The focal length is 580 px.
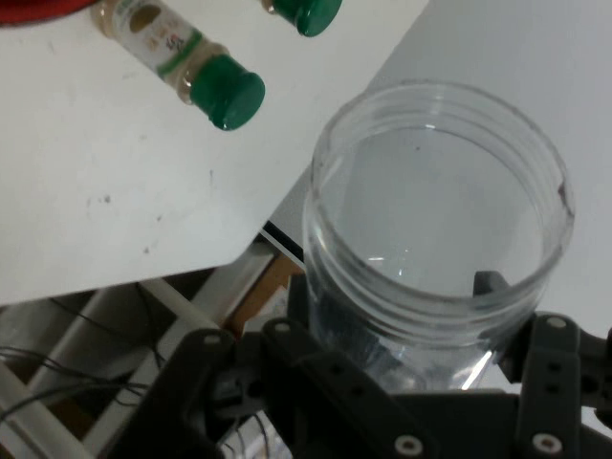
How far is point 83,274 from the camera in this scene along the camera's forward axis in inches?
20.83

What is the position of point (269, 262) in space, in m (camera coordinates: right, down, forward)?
(-0.092, 0.083, 1.413)

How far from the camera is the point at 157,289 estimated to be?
126.6 centimetres

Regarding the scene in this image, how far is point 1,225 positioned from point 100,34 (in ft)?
0.48

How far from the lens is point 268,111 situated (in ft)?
2.00

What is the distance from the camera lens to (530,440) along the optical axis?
96mm

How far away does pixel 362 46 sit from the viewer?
0.70 m

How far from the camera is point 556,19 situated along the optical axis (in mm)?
816

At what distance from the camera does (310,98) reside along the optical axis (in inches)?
26.70

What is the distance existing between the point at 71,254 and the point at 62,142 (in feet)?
0.45

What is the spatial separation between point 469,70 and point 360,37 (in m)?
0.28

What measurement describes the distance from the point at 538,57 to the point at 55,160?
70.2 cm

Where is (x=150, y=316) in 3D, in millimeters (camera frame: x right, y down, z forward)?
(-384, 216, 1430)

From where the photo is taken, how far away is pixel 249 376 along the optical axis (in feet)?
0.45

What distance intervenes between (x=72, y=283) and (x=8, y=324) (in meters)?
0.89

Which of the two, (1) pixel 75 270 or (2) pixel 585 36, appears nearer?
(1) pixel 75 270

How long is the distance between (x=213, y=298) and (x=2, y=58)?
1040mm

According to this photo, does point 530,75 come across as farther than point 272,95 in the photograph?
Yes

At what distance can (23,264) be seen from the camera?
0.44m

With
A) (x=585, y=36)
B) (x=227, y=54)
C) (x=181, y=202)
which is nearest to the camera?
(x=227, y=54)

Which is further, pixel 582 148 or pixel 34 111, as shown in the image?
pixel 582 148

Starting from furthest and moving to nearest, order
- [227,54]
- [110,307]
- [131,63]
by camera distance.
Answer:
[110,307] > [131,63] > [227,54]

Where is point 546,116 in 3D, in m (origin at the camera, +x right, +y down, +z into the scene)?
(0.353, -0.166, 0.859)
